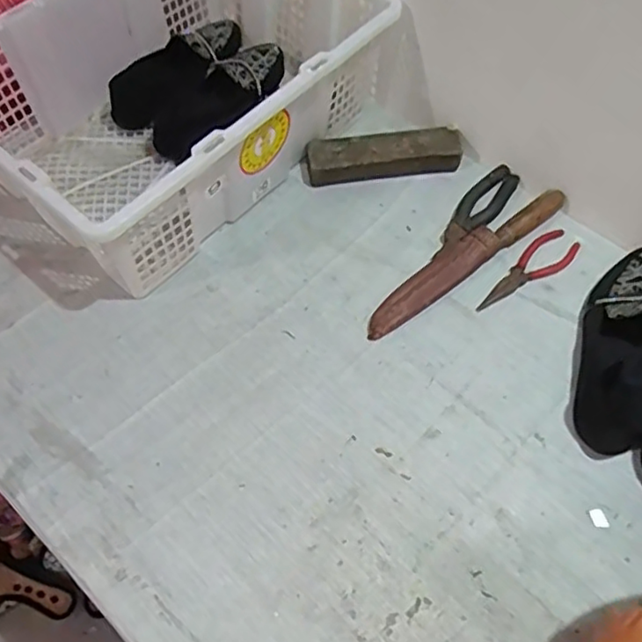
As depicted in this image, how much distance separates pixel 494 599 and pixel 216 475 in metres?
0.28

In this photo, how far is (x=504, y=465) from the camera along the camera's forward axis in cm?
62.6

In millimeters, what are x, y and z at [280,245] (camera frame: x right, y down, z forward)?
(-50, -93, 775)

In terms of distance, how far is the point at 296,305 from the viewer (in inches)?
28.65

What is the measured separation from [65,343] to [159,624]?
1.056ft

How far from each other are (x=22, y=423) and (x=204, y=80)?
52.1 centimetres

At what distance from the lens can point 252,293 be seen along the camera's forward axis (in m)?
0.73

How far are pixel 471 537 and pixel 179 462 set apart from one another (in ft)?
0.97

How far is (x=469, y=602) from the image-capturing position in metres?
0.56

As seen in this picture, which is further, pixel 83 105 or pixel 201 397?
pixel 83 105

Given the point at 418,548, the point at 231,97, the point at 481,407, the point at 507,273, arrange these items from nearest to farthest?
1. the point at 418,548
2. the point at 481,407
3. the point at 507,273
4. the point at 231,97

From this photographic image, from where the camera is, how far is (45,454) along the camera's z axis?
24.15 inches

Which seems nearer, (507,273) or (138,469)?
(138,469)

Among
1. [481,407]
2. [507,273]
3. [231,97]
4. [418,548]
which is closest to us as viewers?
[418,548]

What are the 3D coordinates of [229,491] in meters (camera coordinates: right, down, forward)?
(-0.090, 0.169, 0.606)

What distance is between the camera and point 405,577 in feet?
1.86

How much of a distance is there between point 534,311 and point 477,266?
3.33 inches

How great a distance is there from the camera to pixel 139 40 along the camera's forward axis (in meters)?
0.87

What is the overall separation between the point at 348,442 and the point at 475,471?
0.423 feet

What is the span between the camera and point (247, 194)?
77.8cm

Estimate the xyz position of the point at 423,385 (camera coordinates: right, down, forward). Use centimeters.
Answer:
(11.0, 7.0, 67.2)

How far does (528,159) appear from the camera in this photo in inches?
32.34

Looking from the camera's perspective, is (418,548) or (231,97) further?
(231,97)
